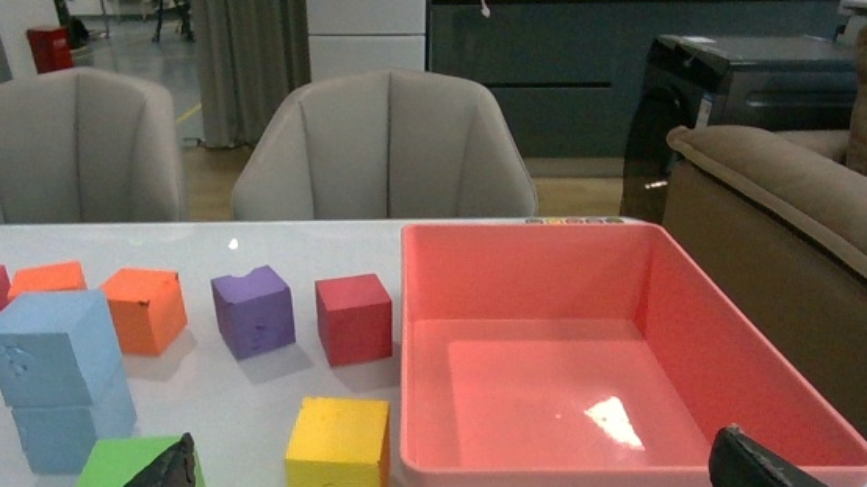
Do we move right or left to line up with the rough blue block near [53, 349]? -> Left
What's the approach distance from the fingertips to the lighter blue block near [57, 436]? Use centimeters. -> Roughly 26.0cm
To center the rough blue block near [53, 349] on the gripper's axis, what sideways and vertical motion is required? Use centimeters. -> 21.9cm left; 15.5cm down
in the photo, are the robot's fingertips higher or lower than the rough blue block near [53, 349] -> Lower
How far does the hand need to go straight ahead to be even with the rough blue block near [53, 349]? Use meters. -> Roughly 0.260m
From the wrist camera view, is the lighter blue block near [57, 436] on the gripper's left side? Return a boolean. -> True
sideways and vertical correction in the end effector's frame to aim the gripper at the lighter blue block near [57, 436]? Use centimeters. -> 23.6cm left; 22.9cm down
